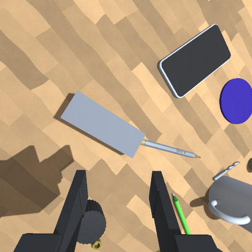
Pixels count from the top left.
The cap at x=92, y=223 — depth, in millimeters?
215 mm
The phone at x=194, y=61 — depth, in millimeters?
287 mm
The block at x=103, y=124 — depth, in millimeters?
215 mm
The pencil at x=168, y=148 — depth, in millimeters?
275 mm
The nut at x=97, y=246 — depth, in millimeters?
248 mm
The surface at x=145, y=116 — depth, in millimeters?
268 mm
